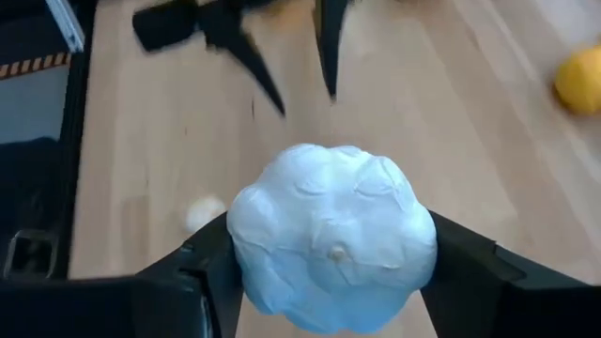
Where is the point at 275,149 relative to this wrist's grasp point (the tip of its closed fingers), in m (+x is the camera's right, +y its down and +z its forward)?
(-0.040, -0.040, 0.243)

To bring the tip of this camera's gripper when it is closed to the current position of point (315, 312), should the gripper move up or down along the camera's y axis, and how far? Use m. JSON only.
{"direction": "down", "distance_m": 0.019}

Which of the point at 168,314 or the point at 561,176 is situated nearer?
the point at 168,314

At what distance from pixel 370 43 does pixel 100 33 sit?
41.3cm

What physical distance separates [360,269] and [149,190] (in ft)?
1.111

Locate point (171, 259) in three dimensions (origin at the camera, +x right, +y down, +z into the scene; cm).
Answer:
(-2.9, 2.0, 6.7)

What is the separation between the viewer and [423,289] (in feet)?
0.285

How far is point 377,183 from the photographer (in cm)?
7.8

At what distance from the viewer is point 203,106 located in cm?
38.9

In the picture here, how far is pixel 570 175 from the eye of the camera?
299 mm

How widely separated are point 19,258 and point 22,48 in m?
0.363

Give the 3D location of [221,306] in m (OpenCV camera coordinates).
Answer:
(-0.017, 0.030, 0.066)

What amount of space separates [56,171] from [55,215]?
6.3 cm

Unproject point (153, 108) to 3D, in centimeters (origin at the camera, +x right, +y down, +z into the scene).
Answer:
(-19.4, -7.9, 39.9)

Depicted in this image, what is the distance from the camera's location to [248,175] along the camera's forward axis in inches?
13.57

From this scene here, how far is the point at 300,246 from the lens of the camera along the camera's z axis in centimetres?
7.5

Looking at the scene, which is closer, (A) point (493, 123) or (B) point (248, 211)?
(B) point (248, 211)

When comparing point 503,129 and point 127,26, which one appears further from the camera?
point 127,26

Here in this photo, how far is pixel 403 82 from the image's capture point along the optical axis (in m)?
0.364

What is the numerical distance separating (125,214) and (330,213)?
344 mm

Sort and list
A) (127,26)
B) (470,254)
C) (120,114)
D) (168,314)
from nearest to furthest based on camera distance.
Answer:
(168,314)
(470,254)
(120,114)
(127,26)

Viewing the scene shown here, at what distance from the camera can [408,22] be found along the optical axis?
0.398m

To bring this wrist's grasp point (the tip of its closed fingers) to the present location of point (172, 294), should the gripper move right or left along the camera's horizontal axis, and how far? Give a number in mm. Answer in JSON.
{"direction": "left", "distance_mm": 31}

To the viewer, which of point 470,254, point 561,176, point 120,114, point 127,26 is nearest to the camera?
point 470,254

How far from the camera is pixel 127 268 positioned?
322mm

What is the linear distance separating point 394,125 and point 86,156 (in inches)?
15.06

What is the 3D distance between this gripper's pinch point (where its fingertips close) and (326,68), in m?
0.151
